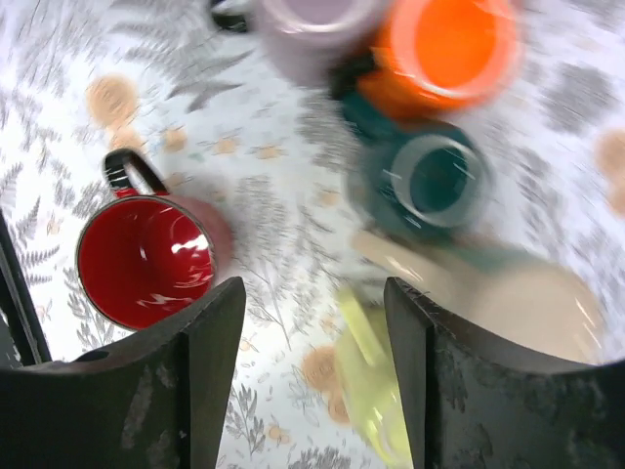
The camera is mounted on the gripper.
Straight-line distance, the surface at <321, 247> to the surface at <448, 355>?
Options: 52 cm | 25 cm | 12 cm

25 cm

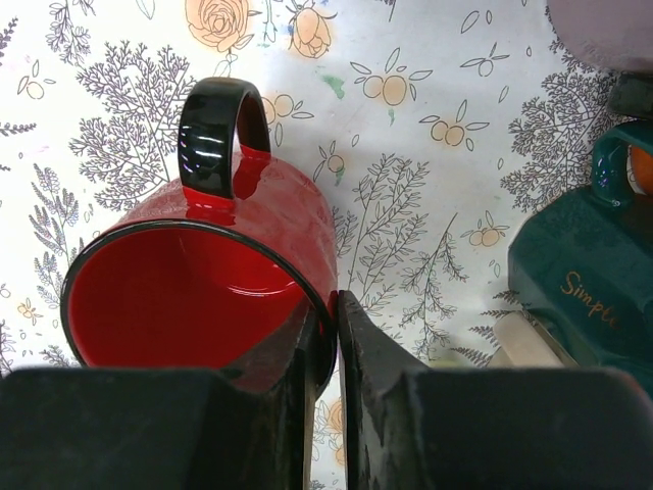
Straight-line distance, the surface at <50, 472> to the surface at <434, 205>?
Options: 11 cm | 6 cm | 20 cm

20 cm

